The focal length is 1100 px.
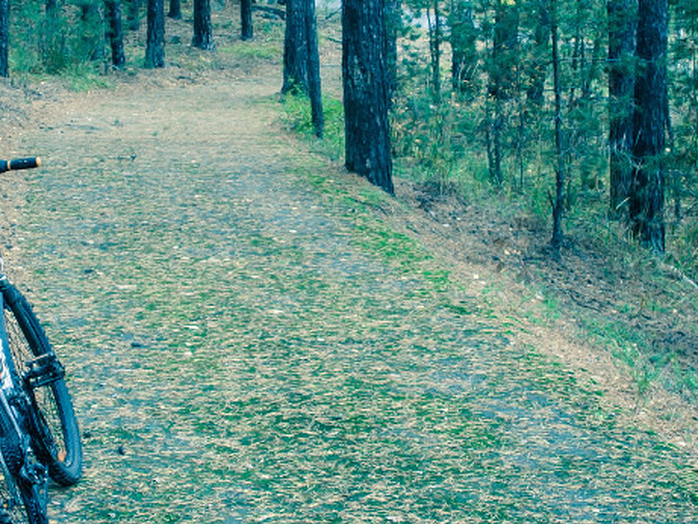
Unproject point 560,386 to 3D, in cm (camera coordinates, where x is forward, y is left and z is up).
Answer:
(750, -142, -84)

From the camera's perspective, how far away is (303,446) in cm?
640

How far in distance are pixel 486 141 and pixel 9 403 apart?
44.7 ft

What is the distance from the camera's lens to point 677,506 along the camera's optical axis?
18.9 feet

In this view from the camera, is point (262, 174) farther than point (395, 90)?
No

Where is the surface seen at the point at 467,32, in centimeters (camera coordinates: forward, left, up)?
(1559, -166, 324)

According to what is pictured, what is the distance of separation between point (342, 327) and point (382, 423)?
5.70ft

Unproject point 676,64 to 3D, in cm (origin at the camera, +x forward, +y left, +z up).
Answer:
(1767, -518, 314)

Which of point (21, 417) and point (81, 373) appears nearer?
point (21, 417)

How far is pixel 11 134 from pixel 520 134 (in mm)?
7579

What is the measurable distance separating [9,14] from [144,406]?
18.4m

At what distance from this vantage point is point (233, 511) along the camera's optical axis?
5.60 meters

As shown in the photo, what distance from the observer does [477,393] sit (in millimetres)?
7296

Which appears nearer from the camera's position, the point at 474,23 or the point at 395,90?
the point at 474,23

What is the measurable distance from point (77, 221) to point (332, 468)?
5.99m

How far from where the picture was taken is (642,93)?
15.4 metres

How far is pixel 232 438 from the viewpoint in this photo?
649cm

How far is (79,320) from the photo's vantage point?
8369mm

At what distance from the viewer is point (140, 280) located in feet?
30.6

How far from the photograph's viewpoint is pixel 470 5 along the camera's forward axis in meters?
15.8

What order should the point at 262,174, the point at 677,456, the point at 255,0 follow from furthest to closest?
the point at 255,0 > the point at 262,174 > the point at 677,456

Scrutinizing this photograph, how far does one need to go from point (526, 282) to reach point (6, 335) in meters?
7.44

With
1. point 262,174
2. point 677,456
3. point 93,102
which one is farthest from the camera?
point 93,102
